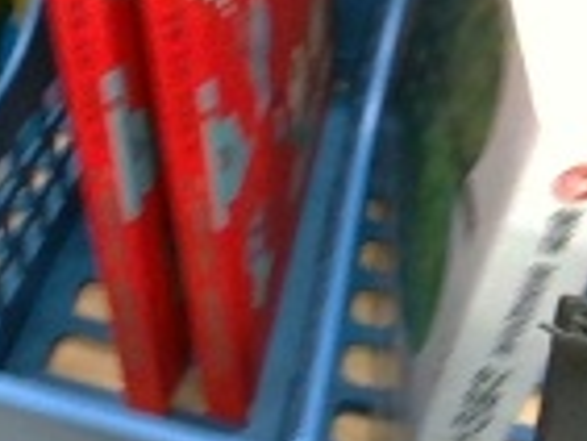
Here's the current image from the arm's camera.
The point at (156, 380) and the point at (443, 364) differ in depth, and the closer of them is the point at (443, 364).
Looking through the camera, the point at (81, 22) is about 16.5 cm away.
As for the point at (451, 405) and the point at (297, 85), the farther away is the point at (297, 85).
